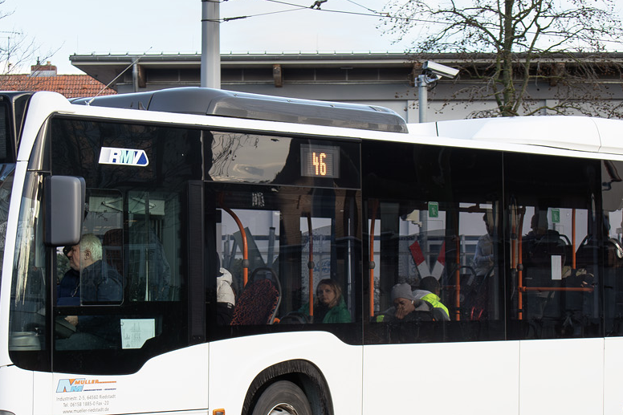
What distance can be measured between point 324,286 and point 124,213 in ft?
6.25

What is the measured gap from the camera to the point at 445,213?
10646 mm

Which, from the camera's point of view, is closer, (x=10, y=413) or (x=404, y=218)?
(x=10, y=413)

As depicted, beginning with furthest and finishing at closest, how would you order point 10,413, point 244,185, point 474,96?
1. point 474,96
2. point 244,185
3. point 10,413

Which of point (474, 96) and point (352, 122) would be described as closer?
point (352, 122)

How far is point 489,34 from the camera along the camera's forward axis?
2278 centimetres

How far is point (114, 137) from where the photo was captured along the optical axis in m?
8.46

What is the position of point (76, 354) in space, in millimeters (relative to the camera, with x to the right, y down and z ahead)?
(-1544, 966, 8056)

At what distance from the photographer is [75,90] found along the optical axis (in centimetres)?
5272

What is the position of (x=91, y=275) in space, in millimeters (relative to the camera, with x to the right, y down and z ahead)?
(-1465, 455, 8174)

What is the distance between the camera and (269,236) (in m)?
9.38

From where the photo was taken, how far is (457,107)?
104ft

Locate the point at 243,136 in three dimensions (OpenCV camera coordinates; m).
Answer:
(-0.52, -0.54, 9.35)

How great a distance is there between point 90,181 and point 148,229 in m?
0.58

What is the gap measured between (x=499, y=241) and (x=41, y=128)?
15.3 ft

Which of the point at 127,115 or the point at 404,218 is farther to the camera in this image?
the point at 404,218

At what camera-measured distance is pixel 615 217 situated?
12198 mm

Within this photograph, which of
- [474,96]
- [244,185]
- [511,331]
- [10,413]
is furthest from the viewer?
[474,96]

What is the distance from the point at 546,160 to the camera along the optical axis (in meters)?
11.7

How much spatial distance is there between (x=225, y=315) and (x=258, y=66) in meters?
23.6

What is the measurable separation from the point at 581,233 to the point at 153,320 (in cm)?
504

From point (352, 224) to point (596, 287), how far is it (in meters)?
3.15

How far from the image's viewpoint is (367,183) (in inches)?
399
